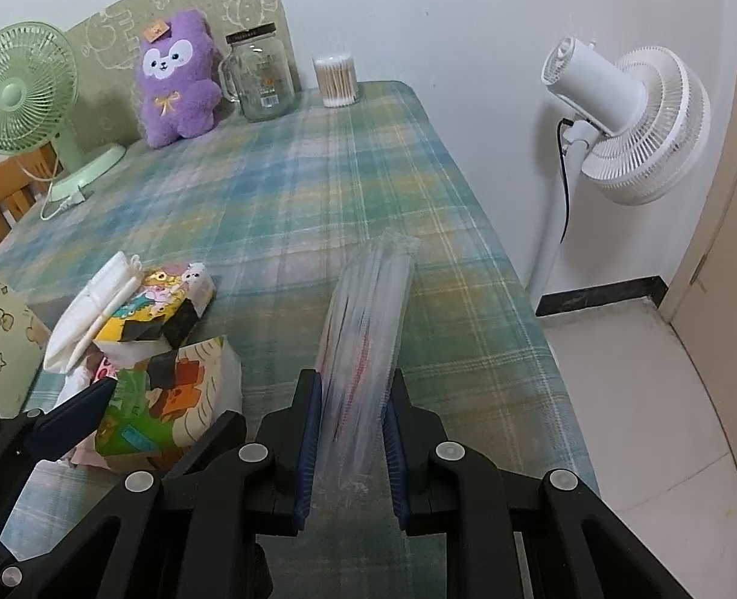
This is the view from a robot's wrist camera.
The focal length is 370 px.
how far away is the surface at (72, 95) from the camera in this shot 14.1 in.
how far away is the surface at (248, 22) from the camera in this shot 17.8 in.
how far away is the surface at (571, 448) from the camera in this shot 5.3 in.
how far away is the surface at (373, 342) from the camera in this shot 4.7 in.
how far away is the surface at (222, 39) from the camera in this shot 18.3 in.
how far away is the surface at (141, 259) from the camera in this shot 10.7 in.
